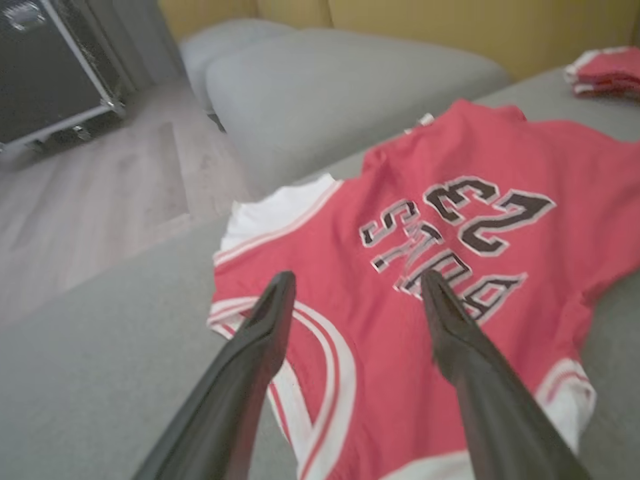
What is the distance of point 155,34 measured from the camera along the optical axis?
296.8 centimetres

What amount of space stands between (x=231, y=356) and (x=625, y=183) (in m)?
0.343

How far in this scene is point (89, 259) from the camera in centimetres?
116.1

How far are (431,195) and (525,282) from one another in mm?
118

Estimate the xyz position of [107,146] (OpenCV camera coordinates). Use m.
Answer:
(-1.260, -0.556, 2.081)

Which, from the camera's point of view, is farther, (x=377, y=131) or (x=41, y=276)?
(x=41, y=276)

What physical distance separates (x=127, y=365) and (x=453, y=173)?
0.338 m

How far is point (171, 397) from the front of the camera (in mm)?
237

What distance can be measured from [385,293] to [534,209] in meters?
0.148

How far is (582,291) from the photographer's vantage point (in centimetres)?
18.3

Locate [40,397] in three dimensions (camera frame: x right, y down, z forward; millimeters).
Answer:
(-232, 131, 280)

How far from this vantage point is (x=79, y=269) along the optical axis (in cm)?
114.0

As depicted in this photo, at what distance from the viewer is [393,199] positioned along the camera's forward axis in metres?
0.319

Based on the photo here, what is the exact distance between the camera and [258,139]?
28.48 inches

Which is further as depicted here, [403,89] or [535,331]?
[403,89]

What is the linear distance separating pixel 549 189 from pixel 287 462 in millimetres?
292

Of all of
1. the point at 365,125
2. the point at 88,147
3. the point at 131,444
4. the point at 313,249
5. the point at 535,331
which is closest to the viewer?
the point at 535,331

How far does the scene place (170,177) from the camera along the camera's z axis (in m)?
1.498

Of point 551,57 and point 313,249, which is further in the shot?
point 551,57

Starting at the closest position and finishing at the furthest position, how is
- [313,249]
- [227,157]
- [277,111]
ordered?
[313,249] → [277,111] → [227,157]

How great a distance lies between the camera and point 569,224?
0.238 m

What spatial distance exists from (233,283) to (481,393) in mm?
256

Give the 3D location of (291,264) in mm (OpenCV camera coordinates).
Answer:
(-25, 22, 290)
